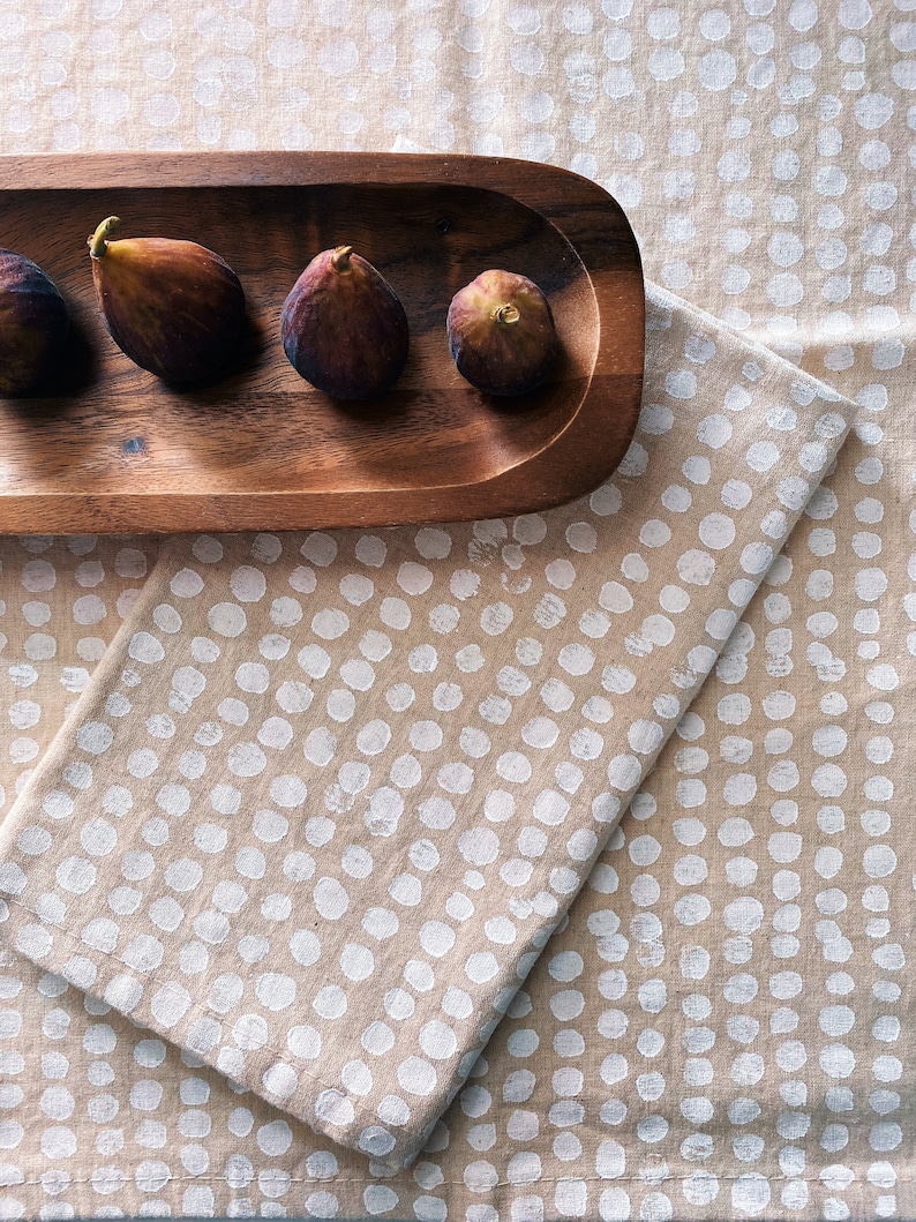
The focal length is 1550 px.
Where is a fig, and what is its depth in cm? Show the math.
Location: (167, 304)
Endpoints: (95, 232), (227, 361)
Apparent size = √((227 − 95)² + (361 − 232)²) = 185 px
Real size ≈ 5.7 cm
Depth = focal length × real size / apparent size = 1550 × 5.7 / 185 = 47.8 cm
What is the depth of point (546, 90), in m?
0.539
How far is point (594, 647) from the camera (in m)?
0.516
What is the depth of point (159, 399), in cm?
50.6
